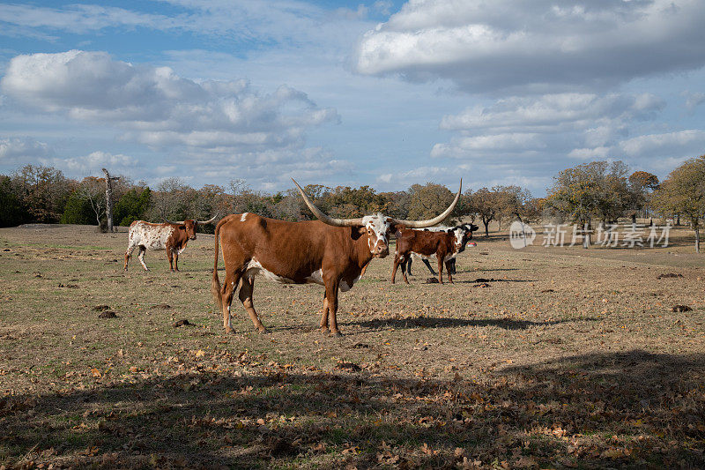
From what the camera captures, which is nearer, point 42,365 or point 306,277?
point 42,365

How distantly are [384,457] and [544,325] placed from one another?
7407mm

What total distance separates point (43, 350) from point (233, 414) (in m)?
4.77

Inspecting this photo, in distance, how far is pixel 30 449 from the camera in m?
4.96

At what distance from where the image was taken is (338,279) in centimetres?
1073

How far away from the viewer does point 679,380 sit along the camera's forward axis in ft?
23.7

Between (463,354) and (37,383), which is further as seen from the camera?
(463,354)

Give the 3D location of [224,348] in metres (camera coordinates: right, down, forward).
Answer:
(-2.21, 1.96, 9.27)

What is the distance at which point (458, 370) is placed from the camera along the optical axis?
8.01 m

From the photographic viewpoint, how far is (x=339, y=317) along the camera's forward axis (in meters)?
12.4

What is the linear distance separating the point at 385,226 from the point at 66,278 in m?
14.4

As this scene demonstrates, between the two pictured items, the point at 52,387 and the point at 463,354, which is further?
the point at 463,354

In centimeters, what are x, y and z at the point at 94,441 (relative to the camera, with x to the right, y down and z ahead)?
(-250, 200, 521)

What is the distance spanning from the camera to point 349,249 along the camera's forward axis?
1085 cm

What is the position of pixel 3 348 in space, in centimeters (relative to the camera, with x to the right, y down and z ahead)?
(-581, 189, 895)

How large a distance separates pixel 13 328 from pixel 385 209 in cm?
6070

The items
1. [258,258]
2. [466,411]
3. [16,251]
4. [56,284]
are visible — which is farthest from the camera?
[16,251]

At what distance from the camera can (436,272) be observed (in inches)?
937

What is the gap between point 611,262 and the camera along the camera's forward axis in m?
32.2

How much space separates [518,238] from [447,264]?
49.0m

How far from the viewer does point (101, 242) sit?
4038 cm

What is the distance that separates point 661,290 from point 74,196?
66211 mm

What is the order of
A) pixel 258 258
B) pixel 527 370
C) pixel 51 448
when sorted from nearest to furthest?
1. pixel 51 448
2. pixel 527 370
3. pixel 258 258
